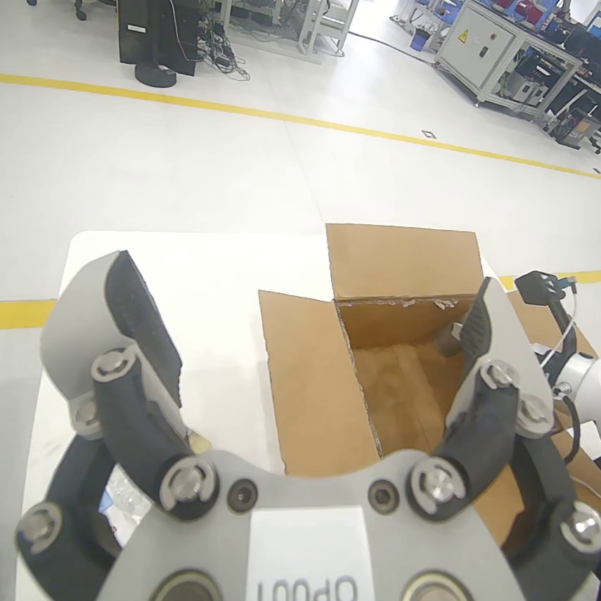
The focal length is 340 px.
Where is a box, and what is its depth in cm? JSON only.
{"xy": [348, 405], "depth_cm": 37.7}
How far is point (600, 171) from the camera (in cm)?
429.5
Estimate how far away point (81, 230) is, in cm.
128.9
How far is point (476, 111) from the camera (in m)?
3.99
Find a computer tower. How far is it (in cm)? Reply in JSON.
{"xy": [157, 23], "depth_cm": 201.8}
